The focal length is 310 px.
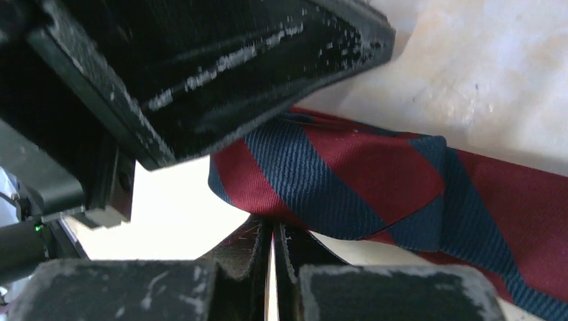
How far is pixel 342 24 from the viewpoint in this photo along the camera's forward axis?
8.8 cm

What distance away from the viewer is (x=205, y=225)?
0.190 m

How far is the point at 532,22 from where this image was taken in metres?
0.086

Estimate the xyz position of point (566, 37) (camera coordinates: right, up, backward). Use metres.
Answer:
(0.075, 0.033, -0.083)

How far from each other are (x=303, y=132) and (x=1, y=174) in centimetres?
56.1

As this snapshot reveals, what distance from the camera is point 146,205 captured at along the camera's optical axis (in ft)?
0.752

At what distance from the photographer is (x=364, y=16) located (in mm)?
88

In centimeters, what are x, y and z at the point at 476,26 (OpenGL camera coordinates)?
(5.8, 4.1, -9.4)

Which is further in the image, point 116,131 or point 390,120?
point 390,120

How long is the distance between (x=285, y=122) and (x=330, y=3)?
41 millimetres

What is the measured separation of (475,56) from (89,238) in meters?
0.350

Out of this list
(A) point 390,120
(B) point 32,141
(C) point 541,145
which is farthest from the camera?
(A) point 390,120

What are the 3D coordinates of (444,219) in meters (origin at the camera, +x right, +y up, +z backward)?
(0.054, -0.020, -0.103)

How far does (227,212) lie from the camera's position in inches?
6.94

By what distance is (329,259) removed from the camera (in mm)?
78

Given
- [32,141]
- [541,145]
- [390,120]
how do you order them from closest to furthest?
1. [32,141]
2. [541,145]
3. [390,120]

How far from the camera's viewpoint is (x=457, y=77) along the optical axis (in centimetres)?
9.9

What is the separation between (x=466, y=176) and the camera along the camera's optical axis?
99 millimetres

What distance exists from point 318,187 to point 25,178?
0.076 metres

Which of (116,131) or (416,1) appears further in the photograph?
(416,1)

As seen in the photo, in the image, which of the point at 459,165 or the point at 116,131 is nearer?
the point at 116,131

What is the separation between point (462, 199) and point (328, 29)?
0.068 m

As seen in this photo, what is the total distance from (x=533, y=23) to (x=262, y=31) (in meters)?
0.075
